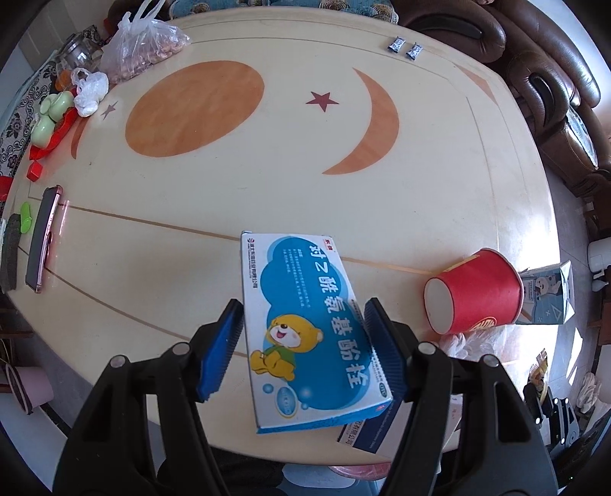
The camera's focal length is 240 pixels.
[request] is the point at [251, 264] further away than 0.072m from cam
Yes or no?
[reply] yes
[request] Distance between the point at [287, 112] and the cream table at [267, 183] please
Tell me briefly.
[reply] Roughly 0.098m.
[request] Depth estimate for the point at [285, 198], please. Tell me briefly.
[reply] 0.215m from the camera.
